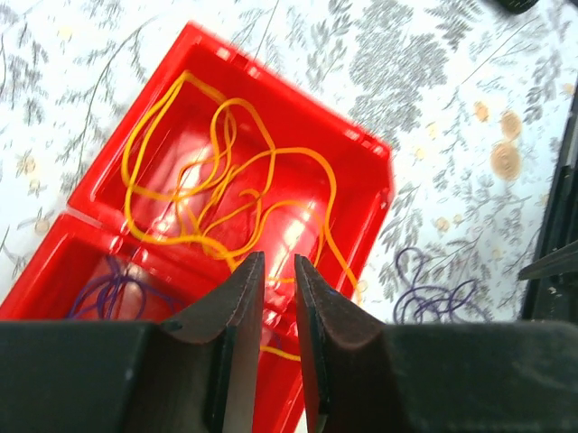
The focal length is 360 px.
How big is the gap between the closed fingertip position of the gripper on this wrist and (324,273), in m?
0.116

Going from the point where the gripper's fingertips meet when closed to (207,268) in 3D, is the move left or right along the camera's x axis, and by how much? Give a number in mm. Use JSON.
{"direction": "left", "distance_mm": 37}

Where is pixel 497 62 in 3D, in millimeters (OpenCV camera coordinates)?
(225, -165, 366)

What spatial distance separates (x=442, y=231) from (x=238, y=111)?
8.37 inches

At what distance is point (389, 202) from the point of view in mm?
262

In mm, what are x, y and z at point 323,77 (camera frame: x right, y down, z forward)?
(36, -122, 303)

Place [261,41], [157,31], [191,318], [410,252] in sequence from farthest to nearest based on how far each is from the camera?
[410,252]
[261,41]
[157,31]
[191,318]

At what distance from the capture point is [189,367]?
4.3 centimetres

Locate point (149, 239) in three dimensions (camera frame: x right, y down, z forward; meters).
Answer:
(-0.065, 0.010, 0.174)

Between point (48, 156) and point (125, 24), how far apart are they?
112mm

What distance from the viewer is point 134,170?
17.4 centimetres

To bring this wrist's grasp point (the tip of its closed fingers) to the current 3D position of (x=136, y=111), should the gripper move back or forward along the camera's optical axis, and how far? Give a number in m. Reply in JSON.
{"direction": "forward", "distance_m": 0.029}

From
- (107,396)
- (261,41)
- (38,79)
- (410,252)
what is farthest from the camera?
(410,252)

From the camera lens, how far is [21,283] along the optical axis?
0.513ft

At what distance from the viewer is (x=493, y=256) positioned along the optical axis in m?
0.337

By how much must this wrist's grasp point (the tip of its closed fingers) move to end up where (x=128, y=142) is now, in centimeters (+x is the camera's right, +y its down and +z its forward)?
(-7.4, -5.6, 2.3)

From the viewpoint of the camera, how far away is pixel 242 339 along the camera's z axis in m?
0.069

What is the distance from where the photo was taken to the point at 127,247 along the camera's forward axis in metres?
0.171

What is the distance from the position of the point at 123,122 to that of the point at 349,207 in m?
0.170

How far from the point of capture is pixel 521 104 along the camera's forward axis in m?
0.371

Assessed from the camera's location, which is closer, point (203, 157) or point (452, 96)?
point (203, 157)

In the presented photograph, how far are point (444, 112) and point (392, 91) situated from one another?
0.195 ft

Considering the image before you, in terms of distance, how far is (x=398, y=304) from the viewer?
30.0 cm

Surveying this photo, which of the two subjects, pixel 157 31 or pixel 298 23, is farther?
pixel 298 23

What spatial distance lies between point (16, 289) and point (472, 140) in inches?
14.77

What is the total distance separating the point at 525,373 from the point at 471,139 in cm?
36.6

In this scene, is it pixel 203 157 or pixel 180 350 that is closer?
pixel 180 350
